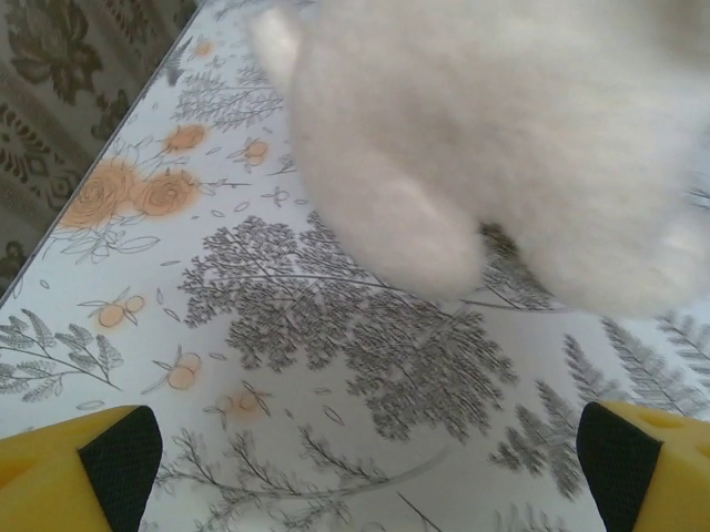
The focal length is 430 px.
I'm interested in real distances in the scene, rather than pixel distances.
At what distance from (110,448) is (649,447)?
9.4 centimetres

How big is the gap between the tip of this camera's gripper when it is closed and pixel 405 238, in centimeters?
6.9

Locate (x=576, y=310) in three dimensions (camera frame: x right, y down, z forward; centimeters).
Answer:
(8.3, 1.7, 16.3)

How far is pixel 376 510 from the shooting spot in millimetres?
139

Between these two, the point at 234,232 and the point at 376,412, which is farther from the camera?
the point at 234,232

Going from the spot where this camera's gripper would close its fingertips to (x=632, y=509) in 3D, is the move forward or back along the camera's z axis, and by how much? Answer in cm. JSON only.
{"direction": "back", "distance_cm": 1.8}

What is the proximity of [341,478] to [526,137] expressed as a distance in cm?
12.0

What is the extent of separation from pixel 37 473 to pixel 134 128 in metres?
0.233

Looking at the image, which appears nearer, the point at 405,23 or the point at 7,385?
the point at 405,23

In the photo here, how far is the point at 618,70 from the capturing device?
0.082 meters

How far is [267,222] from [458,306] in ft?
0.314

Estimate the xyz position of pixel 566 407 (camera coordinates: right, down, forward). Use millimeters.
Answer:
(71, 48, 147)

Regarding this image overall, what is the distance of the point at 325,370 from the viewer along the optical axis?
6.47 inches

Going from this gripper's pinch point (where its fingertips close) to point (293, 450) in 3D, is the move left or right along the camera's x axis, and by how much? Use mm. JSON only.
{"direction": "left", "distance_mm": 25}

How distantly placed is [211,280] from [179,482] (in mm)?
81

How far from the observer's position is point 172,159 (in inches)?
9.18

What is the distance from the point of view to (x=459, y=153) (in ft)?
0.372

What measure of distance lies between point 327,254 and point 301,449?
0.080 meters

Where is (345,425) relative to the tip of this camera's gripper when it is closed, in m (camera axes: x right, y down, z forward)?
(-0.007, 0.022, 0.060)

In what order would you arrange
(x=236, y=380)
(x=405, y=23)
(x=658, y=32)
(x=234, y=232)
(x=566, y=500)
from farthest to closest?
(x=234, y=232), (x=236, y=380), (x=566, y=500), (x=405, y=23), (x=658, y=32)

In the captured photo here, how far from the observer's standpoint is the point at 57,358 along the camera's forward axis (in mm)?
182

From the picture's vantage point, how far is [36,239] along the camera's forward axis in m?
0.281

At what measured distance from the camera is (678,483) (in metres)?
0.065

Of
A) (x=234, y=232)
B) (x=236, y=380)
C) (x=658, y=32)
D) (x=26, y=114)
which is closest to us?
(x=658, y=32)

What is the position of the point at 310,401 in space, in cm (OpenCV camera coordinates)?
(-1.8, 5.0, 15.9)

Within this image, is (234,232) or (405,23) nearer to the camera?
(405,23)

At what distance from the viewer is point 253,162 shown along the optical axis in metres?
0.224
